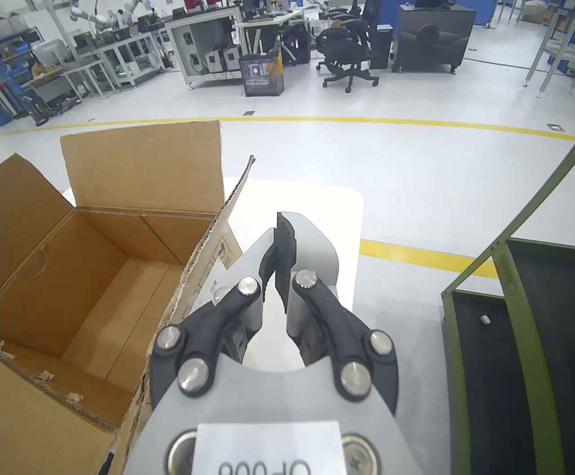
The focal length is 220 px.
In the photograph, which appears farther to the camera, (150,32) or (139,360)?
(150,32)

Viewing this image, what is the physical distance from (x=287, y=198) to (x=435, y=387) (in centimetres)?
83.6

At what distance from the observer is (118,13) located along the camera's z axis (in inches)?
138.33

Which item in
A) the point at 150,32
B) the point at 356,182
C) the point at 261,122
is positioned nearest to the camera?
the point at 356,182

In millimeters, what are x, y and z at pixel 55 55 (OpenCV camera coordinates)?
(-4132, -3281, 3512)

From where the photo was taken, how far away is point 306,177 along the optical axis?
1.467 meters

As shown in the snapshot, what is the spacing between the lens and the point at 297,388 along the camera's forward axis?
5.8cm

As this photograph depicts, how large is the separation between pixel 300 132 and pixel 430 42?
217.5 cm

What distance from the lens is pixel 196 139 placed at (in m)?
0.270

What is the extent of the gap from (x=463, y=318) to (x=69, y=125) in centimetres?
488.5

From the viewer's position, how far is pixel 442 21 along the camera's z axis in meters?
2.131

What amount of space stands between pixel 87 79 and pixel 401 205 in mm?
5835

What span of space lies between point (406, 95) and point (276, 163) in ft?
5.736

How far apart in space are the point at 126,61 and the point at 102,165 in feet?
17.345

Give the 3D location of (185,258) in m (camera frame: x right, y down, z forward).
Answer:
(-0.184, 0.054, 0.423)

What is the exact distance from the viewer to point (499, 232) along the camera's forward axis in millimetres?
1051

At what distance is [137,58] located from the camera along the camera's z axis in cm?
387.8

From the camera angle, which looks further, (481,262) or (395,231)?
(395,231)

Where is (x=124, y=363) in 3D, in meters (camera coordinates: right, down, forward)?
(-0.253, 0.216, 0.342)

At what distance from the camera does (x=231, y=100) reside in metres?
2.612

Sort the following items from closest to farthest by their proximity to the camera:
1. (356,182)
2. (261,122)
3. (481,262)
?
(481,262), (356,182), (261,122)

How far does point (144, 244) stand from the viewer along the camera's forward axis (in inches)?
16.41

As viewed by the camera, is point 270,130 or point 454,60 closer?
point 270,130
